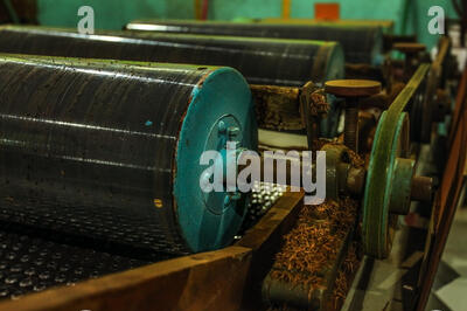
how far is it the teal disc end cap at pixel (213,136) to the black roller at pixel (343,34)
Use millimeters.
1102mm.
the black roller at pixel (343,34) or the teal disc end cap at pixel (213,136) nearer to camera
The teal disc end cap.
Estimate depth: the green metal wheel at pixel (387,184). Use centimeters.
113.2cm.
